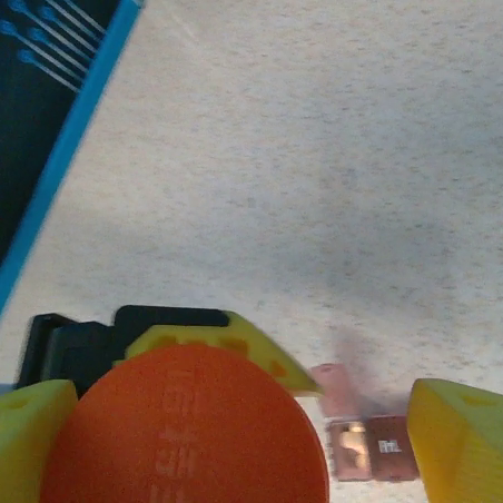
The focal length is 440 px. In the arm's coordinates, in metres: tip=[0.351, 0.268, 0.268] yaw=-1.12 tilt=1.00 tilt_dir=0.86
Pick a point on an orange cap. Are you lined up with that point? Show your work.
Orange cap: at (186, 431)
Where the gripper would land if it went straight down: (244, 402)
Error right in the picture: about 0.001 m
Error up in the picture: about -0.006 m
Picture right, in the arm's axes = (cos(yaw), sin(yaw)) = (cos(-1.12), sin(-1.12)) = (0.436, -0.900)
Picture up, in the arm's axes = (-sin(yaw), cos(yaw)) = (0.900, 0.436)
Move = error right * picture right + error up * picture up = 0.001 * (0.436, -0.900) + (-0.006) * (0.900, 0.436) = (-0.005, -0.004) m
Target = tip + move = (0.351, 0.268) + (-0.005, -0.004) = (0.346, 0.264) m
Distance to move = sqrt((-0.005)^2 + (-0.004)^2) = 0.006 m
Lined up (within 0.02 m)? 0.006 < 0.02, so yes
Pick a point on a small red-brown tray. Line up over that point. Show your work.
Small red-brown tray: at (366, 447)
Where the gripper would land if it went straight down: (244, 402)
Error right in the picture: about -0.052 m, after correcting for the viewing angle (in raw pixels, the point is right of the landing spot)
Error up in the picture: about -0.015 m
Picture right, in the arm's axes = (cos(yaw), sin(yaw)) = (cos(-1.12), sin(-1.12)) = (0.436, -0.900)
Picture up, in the arm's axes = (-sin(yaw), cos(yaw)) = (0.900, 0.436)
Move = error right * picture right + error up * picture up = -0.052 * (0.436, -0.900) + (-0.015) * (0.900, 0.436) = (-0.036, 0.040) m
Target = tip + move = (0.351, 0.268) + (-0.036, 0.040) = (0.315, 0.308) m
Distance to move = sqrt((-0.036)^2 + 0.040^2) = 0.054 m
Already lined up (within 0.02 m)? 0.054 >= 0.02, so no
